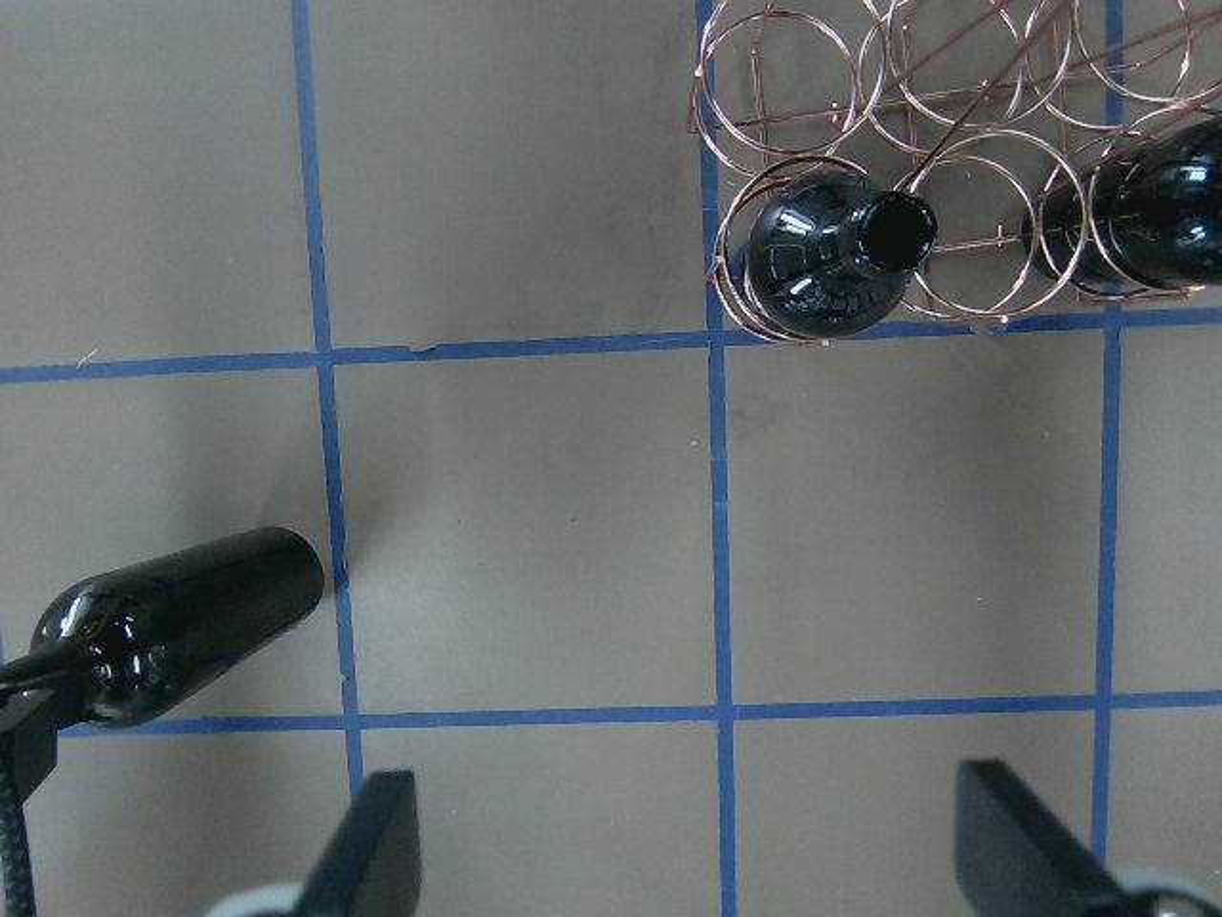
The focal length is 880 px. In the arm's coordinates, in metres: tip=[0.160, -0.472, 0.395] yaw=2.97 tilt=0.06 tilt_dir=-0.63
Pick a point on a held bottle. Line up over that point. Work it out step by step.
Held bottle: pixel (182, 619)
Spot straight below the gripper: (672, 509)
Gap right in the image ≈ -0.231 m
Gap up in the image ≈ -0.030 m
Image right, in the arm's axes = (cos(yaw), sin(yaw)) = (cos(2.97), sin(2.97)) = (-0.985, 0.171)
Image up, in the arm's axes = (-sin(yaw), cos(yaw)) = (-0.171, -0.985)
Move = gap right × image right + gap up × image up = -0.231 × (-0.985, 0.171) + (-0.030) × (-0.171, -0.985) = (0.233, -0.010) m
New position = tip + move = (0.160, -0.472) + (0.233, -0.010) = (0.393, -0.482) m
Distance to move = √(0.233² + (-0.010)²) = 0.233 m
Already lined up (within 0.02 m)? 0.233 ≥ 0.02, so no
